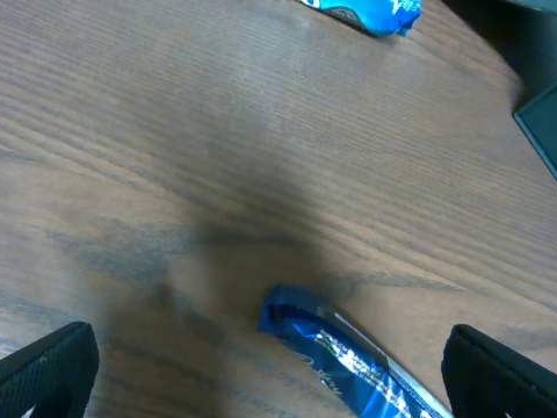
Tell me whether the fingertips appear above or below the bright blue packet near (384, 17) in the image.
below
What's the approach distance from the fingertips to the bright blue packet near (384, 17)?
23.6 cm
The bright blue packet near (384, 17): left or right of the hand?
right
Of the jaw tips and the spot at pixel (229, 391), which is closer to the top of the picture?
the jaw tips
